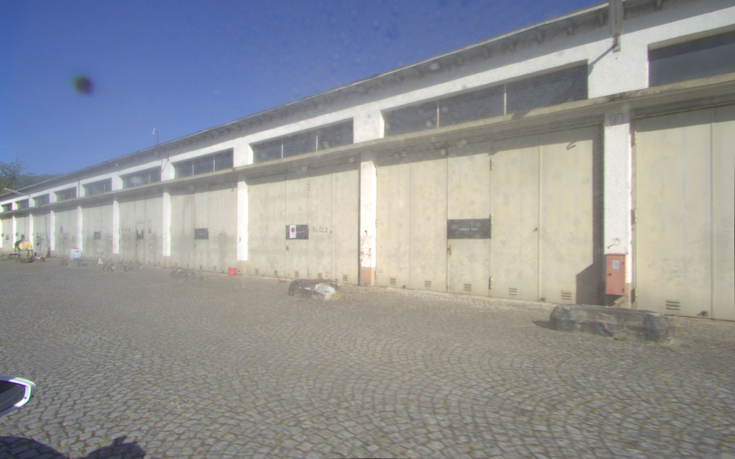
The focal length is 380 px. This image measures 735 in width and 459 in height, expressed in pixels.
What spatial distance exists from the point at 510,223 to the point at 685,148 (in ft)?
10.7

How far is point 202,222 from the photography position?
16269 millimetres

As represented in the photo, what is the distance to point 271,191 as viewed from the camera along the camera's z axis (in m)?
13.5

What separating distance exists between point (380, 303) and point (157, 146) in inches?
591

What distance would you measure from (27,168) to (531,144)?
100.0 m

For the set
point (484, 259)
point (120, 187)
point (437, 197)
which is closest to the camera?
point (484, 259)

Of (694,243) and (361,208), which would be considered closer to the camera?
(694,243)

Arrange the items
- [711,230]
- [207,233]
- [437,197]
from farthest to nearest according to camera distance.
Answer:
[207,233] → [437,197] → [711,230]

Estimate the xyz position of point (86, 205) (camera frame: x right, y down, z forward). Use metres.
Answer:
(-18.60, -1.96, 24.85)

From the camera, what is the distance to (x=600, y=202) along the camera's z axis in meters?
7.47

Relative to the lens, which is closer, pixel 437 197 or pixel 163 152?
pixel 437 197

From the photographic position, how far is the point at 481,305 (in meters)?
8.10

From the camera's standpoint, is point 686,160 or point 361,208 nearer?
point 686,160

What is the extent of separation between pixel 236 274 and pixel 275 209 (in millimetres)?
3037

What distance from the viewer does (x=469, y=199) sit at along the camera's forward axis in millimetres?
9086

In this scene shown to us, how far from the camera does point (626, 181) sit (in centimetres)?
708

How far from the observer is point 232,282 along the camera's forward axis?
12.4 meters

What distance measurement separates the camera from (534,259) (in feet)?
26.9

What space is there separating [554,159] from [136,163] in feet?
67.0

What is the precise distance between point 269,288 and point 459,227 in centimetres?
555

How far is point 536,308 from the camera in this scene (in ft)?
25.5

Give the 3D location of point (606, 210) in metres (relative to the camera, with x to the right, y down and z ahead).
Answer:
(4.69, -0.49, 7.40)

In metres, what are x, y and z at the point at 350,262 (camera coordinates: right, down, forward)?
(-0.53, 0.75, 11.23)
